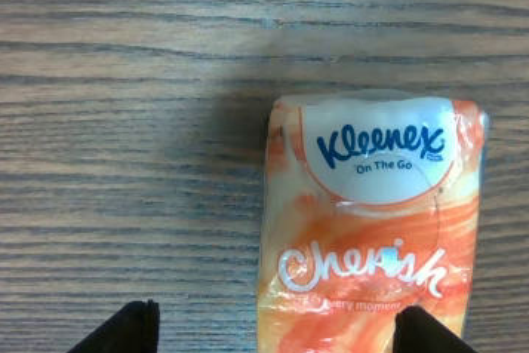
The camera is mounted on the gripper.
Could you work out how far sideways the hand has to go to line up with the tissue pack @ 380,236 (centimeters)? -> For the tissue pack @ 380,236: 2.4 centimeters to the right.
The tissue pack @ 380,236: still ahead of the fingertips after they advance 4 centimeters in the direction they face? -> no
